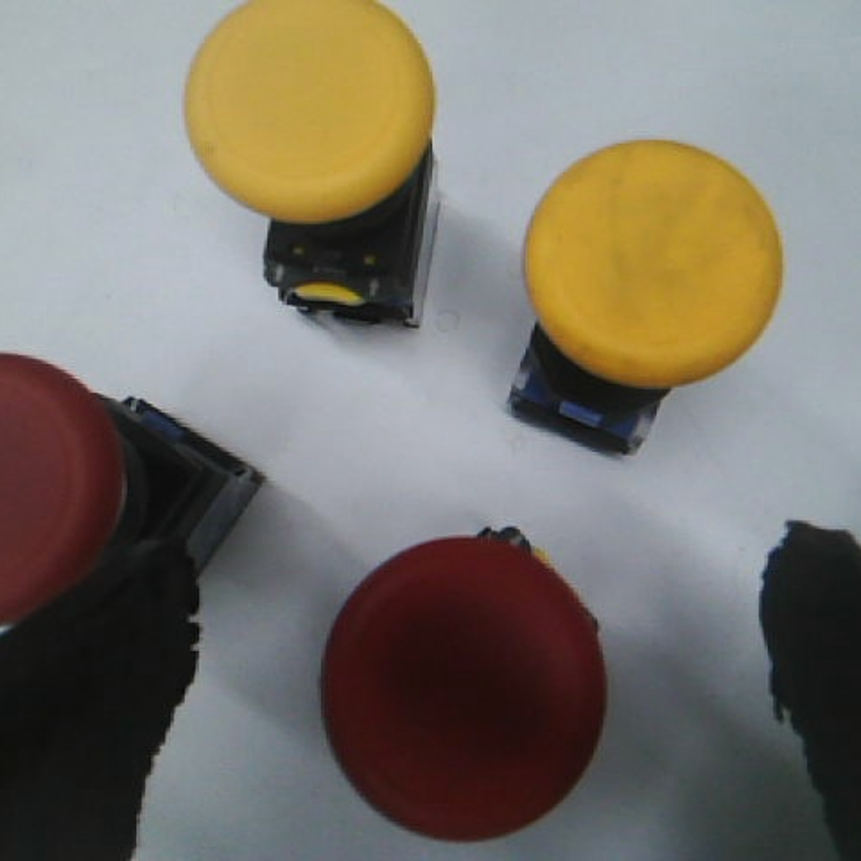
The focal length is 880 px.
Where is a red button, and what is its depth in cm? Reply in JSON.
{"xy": [463, 677], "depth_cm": 11.7}
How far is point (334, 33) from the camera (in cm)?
13.4
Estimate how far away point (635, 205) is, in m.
0.129
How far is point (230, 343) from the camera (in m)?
0.202
